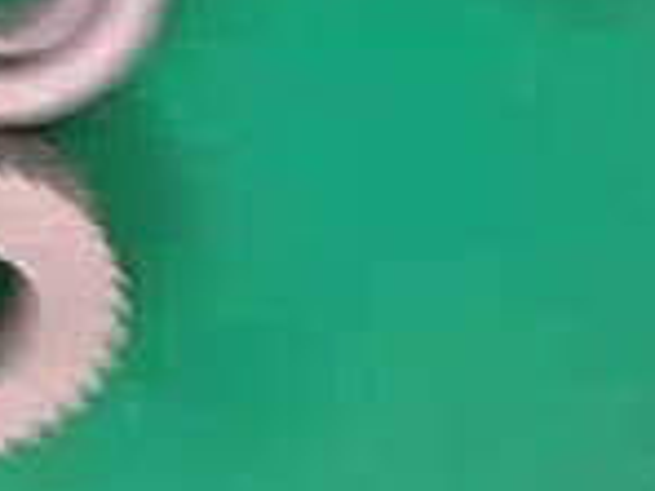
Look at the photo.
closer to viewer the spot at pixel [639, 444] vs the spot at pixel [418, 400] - The spot at pixel [418, 400].
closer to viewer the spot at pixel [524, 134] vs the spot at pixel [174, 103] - The spot at pixel [174, 103].
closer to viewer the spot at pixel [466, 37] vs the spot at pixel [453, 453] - The spot at pixel [466, 37].
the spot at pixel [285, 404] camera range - 42.7 cm.
